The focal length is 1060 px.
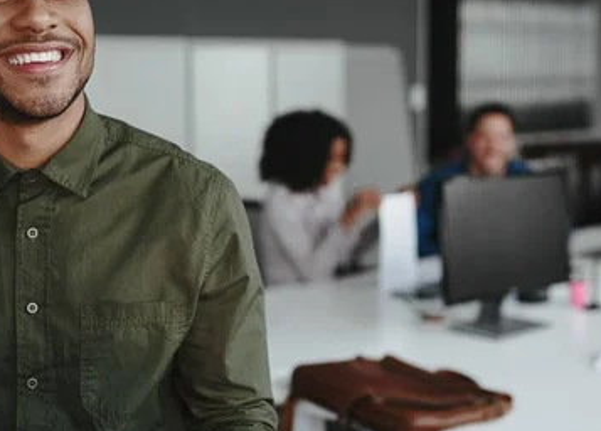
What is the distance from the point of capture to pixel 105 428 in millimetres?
1570

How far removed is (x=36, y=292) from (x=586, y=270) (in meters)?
3.13

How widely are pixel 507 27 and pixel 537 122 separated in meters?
1.17

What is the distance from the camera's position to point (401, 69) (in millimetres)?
7965

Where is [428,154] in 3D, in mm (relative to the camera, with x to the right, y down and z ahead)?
(1229, -591, 10328)

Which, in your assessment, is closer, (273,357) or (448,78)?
(273,357)

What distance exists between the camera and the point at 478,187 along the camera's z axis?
3.09 m

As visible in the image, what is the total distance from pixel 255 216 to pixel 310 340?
136 cm

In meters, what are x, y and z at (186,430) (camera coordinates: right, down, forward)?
(-0.18, 0.34, 1.68)

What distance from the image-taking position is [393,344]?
121 inches

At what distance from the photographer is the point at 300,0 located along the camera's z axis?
7196 mm

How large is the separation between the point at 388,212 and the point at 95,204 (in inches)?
85.2

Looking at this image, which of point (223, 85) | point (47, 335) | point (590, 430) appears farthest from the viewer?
point (223, 85)

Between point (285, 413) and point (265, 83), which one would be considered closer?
point (285, 413)

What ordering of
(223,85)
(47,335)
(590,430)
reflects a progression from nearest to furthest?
(47,335), (590,430), (223,85)

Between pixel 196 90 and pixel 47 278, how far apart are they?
15.6 ft

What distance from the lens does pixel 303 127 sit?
4.48 m

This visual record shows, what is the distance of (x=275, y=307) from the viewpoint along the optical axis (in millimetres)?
3611

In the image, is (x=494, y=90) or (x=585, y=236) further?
(x=494, y=90)

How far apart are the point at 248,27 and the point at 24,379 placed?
18.1 ft

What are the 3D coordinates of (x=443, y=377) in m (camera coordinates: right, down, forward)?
(0.34, 0.39, 2.57)

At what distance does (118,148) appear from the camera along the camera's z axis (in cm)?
163

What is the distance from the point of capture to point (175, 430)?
1665mm
